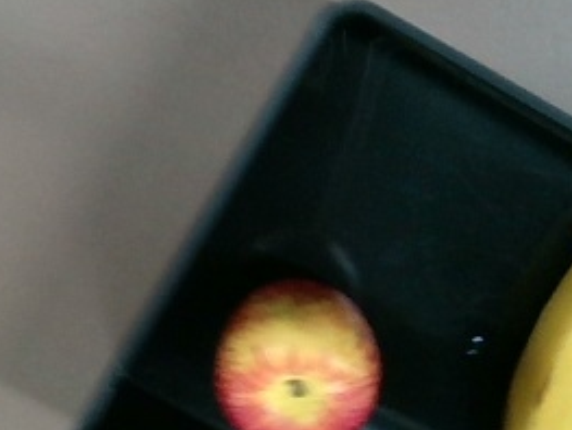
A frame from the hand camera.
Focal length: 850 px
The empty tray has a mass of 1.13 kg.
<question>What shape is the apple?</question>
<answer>The apple is round.</answer>
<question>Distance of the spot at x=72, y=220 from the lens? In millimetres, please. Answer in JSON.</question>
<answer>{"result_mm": 414}</answer>
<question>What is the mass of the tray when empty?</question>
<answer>The empty tray has a mass of 1.13 kg.</answer>
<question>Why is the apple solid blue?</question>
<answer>It isn't blue; it's red and yellow.</answer>
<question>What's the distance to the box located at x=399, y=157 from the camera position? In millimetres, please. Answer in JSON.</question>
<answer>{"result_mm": 403}</answer>
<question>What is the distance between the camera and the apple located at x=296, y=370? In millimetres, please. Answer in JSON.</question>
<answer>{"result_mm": 369}</answer>
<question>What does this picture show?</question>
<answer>A red and yellow apple sits in a dark tray on a greyish surface, with part of a yellow object at the right edge.</answer>
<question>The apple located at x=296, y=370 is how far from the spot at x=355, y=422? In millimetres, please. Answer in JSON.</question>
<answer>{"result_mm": 40}</answer>
